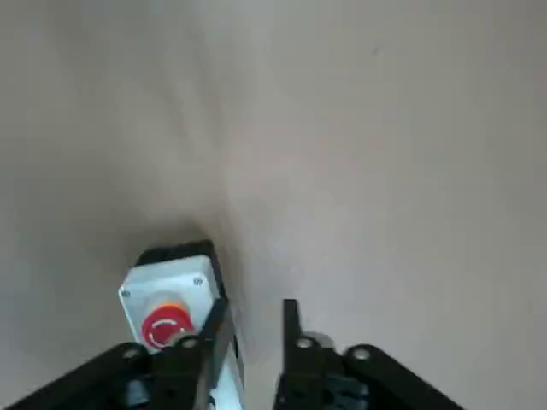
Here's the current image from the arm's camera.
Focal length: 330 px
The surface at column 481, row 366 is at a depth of 416 mm.
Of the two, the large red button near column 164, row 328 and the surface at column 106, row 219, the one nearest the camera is the large red button near column 164, row 328.
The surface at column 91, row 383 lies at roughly 89 mm from the camera.
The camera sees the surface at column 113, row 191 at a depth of 298 mm.
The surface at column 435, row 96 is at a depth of 302 mm.
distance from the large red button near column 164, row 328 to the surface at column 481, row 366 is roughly 400 mm
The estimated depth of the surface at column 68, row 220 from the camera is 302 mm.
